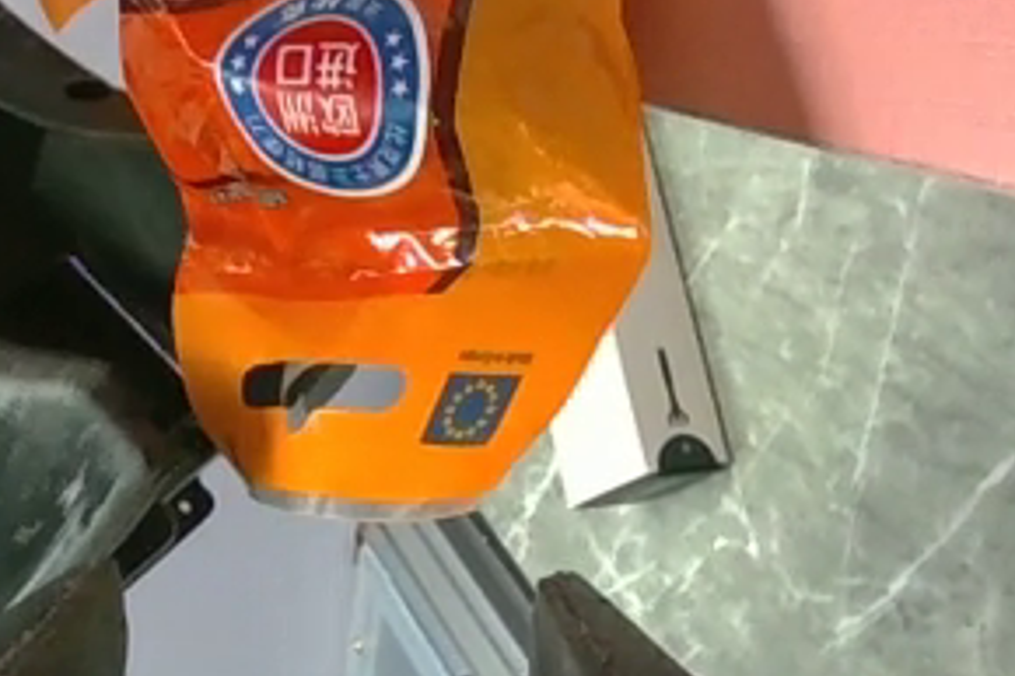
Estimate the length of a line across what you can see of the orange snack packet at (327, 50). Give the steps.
Real size ≈ 5.1 cm
Endpoints: (128, 66), (620, 27)
Apparent size = √((620 - 128)² + (66 - 27)²) = 494 px
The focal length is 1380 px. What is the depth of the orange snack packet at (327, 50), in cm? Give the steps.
Distance = focal length × real size / apparent size = 1380 × 5.1 / 494 = 14.2 cm
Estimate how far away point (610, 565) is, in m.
0.549
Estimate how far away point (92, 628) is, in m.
0.130
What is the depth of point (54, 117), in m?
0.217
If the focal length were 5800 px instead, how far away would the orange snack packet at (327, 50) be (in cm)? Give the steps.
Distance = focal length × real size / apparent size = 5800 × 5.1 / 494 = 59.9 cm
